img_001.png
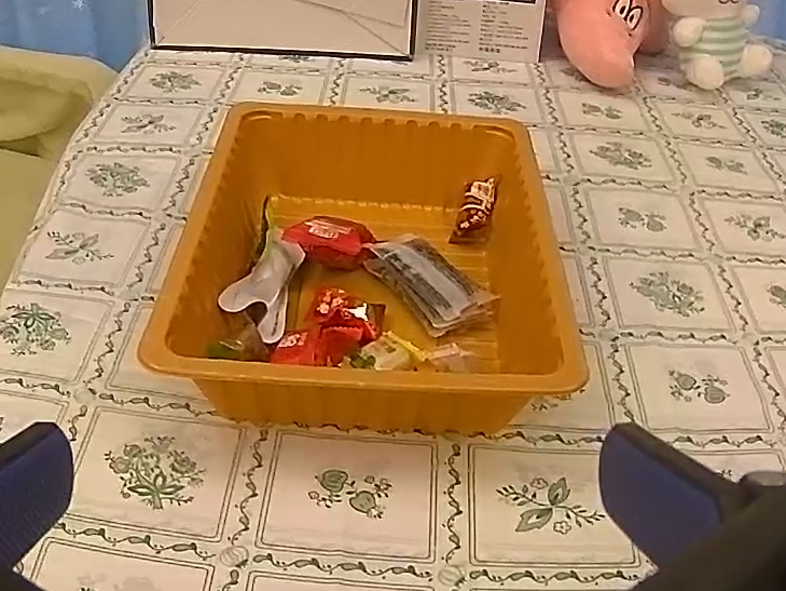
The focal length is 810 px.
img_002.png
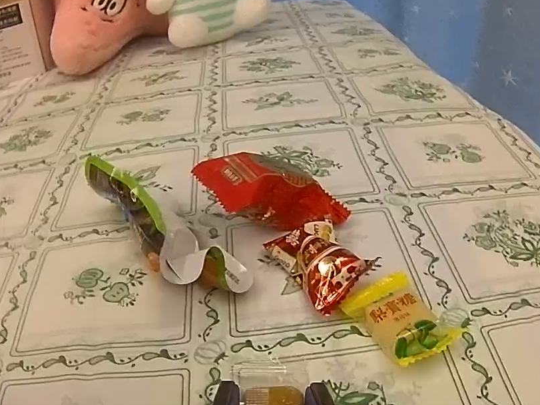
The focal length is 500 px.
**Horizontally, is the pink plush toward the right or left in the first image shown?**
right

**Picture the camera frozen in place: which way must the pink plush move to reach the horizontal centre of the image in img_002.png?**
right

